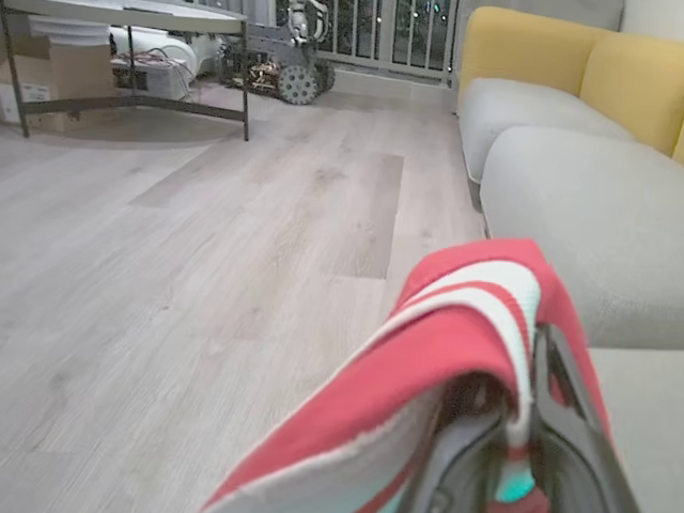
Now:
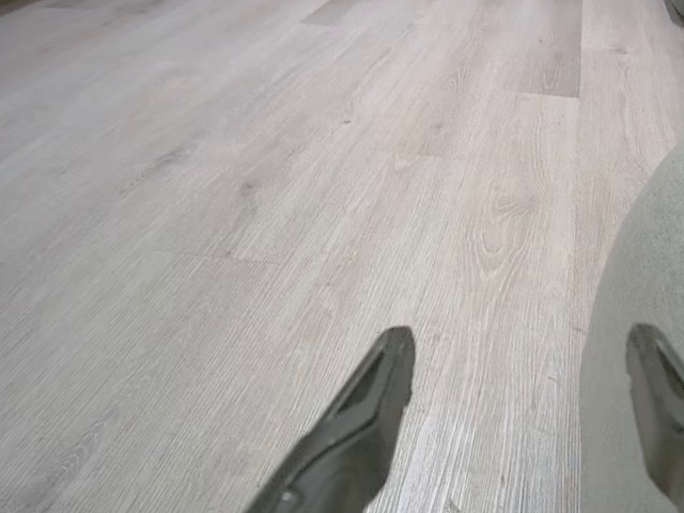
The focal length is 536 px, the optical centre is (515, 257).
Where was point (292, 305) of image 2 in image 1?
[98, 492]
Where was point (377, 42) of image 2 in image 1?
[205, 225]
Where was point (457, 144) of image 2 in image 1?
[271, 327]
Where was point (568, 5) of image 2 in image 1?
[387, 191]
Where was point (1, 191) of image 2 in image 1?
out of view
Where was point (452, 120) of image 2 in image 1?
[269, 303]
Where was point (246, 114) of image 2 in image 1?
[63, 302]
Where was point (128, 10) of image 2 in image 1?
out of view
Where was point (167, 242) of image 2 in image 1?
out of view
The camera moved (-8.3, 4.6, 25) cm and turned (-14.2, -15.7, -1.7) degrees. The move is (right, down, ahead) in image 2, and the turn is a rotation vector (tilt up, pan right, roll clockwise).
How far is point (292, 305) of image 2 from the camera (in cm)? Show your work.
Same point in image 1: (98, 492)
Lens distortion: too large to triangulate
Depth by eye ≈ 63.3 cm
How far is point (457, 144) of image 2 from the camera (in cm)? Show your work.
Same point in image 1: (271, 327)
Lens distortion: small
Corrected for the turn = (271, 327) rotated by (14.2, 15.7, 1.7) degrees = (433, 188)
Shift in y = 188 - 144 = 44 px
Pixels from centre = 188 - 257 = -69 px
Depth = (focal length · move down - pixels from centre · move ahead) / shift = (536 · 4.6 - (-69) · 25) / 44 = (2465.6 - (-1725)) / 44 = 4190.6 / 44 = 95.2 cm
